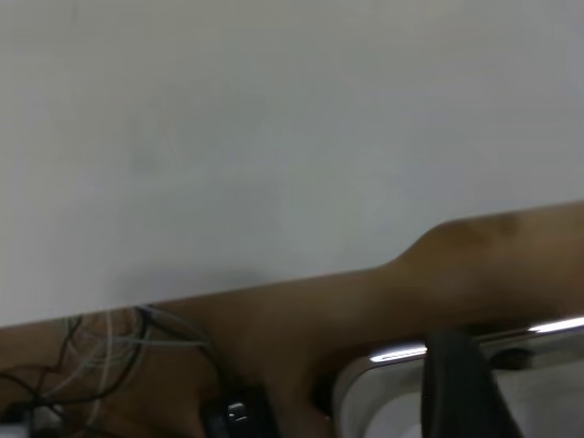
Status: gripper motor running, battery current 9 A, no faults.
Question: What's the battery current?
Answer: The battery current is 9 A.

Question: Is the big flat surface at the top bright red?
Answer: No, the big flat surface at the top is white or pale grey.

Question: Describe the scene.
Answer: A large, plain pale surface fills the upper part of this blurry view, with a brown surface below it. Tangled black and light cables and a small black object are at the lower left. A pale, rounded object with shiny edges is at the lower right, partly behind a dark shape.

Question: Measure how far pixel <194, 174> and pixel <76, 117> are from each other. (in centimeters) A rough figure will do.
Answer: approx. 9cm

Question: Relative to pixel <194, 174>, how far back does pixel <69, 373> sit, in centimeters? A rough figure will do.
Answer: approx. 17cm

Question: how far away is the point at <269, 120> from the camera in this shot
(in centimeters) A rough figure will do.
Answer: approx. 48cm

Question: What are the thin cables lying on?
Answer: The brown surface

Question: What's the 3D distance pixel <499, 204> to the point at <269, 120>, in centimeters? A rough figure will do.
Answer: approx. 18cm

